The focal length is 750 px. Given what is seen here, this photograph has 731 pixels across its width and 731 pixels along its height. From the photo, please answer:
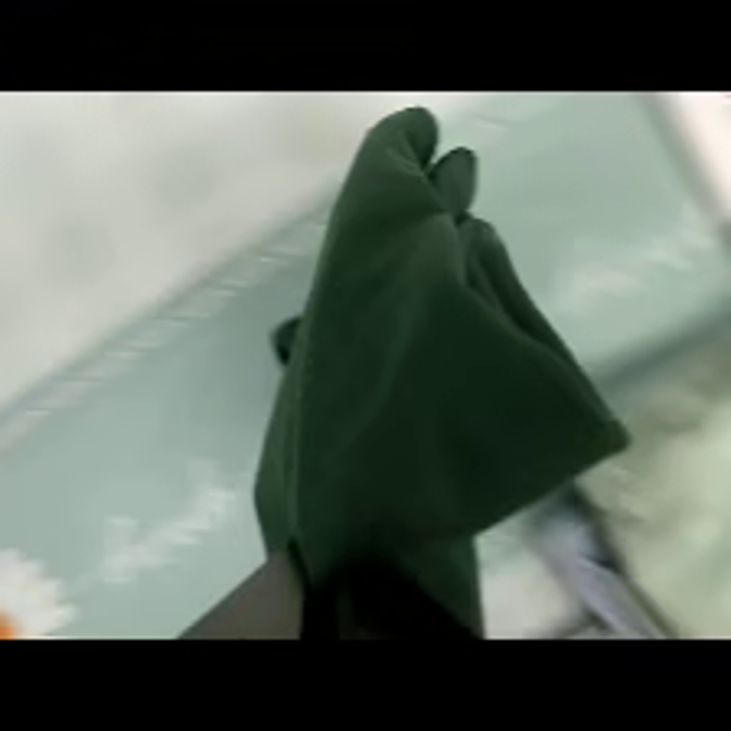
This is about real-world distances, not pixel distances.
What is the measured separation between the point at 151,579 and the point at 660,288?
0.363m

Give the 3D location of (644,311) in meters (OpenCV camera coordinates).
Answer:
(0.188, -0.054, 0.431)

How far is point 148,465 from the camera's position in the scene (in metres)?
0.495

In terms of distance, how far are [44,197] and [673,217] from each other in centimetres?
39.8

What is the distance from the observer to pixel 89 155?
1.643 ft

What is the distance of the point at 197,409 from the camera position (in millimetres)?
488

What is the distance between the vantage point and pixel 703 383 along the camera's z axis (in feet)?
1.391

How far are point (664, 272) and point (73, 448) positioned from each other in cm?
38.6

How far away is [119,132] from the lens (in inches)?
19.55

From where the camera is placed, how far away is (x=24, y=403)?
51.2 centimetres

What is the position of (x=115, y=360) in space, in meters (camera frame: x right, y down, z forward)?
(-0.134, -0.030, 0.499)

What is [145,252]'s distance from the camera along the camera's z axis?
19.42 inches

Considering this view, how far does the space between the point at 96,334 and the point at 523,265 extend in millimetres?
279

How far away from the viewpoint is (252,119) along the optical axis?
47.7 cm

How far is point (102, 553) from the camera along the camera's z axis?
1.648ft

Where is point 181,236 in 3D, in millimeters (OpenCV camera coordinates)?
(-89, -111, 488)

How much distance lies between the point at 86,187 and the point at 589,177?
320 millimetres

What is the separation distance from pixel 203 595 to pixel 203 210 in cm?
25.1
